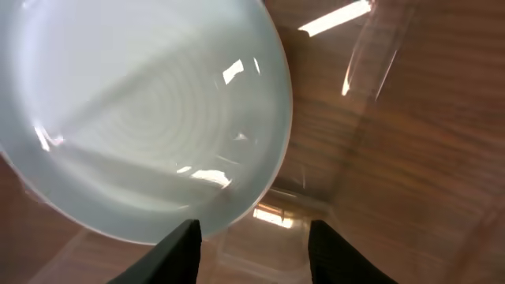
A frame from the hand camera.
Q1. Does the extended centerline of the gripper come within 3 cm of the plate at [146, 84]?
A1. no

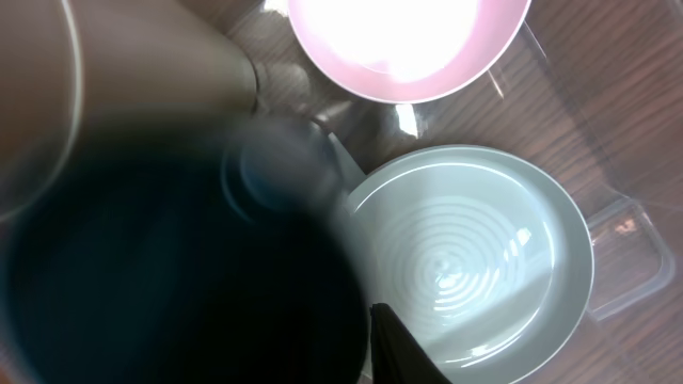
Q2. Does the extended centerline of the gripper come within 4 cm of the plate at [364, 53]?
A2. no

